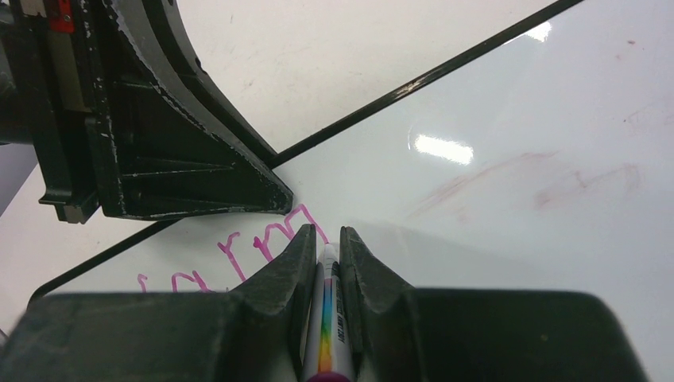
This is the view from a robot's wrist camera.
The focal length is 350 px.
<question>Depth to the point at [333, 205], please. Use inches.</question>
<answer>7.4 in.</answer>
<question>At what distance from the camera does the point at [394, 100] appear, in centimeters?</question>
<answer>17.7 cm.</answer>
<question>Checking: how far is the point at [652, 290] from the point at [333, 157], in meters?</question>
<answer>0.186 m.</answer>
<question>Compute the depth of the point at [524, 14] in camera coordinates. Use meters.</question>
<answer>0.382 m.</answer>
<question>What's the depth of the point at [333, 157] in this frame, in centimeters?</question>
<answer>18.4 cm.</answer>
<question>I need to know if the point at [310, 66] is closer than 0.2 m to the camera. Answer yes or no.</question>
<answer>No.</answer>
